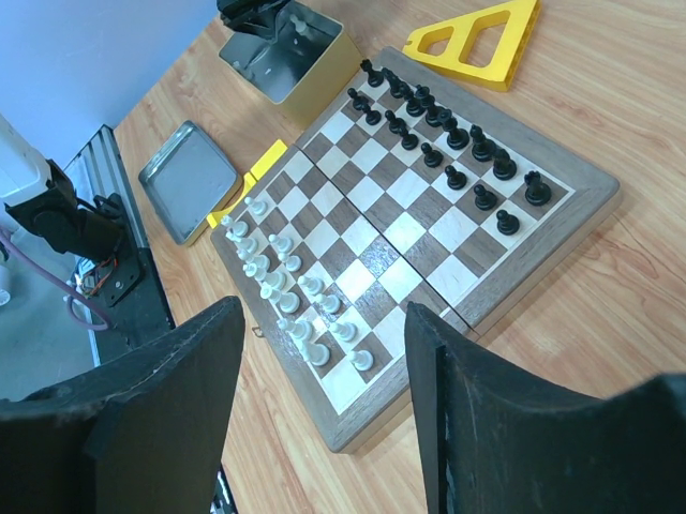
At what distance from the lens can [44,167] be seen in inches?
21.35

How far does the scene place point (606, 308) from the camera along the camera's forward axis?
0.312 meters

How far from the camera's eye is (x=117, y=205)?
0.700 metres

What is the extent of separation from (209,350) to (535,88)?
39.4 centimetres

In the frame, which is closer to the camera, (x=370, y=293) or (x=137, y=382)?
(x=137, y=382)

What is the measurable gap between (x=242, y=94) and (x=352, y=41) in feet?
0.635

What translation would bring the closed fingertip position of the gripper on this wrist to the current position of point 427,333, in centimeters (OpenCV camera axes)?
(2.7, 0.1, -3.8)

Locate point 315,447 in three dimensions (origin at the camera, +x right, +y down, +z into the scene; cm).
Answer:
(-2.3, 16.1, 38.8)

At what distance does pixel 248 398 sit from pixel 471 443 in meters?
0.401

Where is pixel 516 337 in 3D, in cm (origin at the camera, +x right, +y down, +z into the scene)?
(12.6, 5.9, 33.6)

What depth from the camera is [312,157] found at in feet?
1.577

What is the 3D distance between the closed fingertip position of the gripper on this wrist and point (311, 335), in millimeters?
258

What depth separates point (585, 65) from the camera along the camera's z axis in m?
0.386

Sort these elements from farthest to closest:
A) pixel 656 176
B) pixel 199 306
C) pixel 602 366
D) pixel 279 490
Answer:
pixel 199 306, pixel 279 490, pixel 656 176, pixel 602 366

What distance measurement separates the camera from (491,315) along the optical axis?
13.03 inches

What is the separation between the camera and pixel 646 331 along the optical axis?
0.296m

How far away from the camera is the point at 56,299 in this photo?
2.290 ft

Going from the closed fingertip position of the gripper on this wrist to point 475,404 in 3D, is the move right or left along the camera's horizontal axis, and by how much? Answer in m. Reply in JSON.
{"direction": "right", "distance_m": 0.027}

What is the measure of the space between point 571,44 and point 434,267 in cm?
23.6

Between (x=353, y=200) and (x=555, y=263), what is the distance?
7.26 inches

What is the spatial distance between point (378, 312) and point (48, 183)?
1.421 ft

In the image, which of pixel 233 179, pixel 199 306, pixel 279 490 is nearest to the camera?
pixel 279 490

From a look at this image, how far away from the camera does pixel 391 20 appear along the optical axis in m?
0.535

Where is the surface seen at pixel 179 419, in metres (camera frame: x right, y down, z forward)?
(-0.033, 0.032, 0.091)

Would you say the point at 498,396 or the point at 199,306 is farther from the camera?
the point at 199,306

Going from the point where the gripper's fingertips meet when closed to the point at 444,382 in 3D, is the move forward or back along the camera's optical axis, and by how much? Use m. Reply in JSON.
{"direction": "back", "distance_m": 0.058}

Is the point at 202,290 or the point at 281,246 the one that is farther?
the point at 202,290
